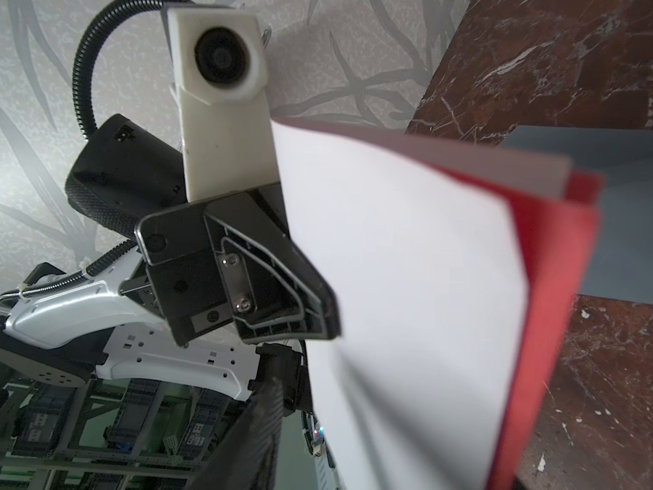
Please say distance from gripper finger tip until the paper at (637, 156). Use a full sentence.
Distance from the claw tips to the paper at (637, 156) is estimated at 29.2 cm.

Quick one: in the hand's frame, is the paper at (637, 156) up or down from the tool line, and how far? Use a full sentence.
The gripper's vertical error to the paper at (637, 156), expressed in its own frame, is 2.3 cm up.

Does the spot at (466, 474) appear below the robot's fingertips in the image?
Yes.

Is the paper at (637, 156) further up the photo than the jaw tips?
Yes.

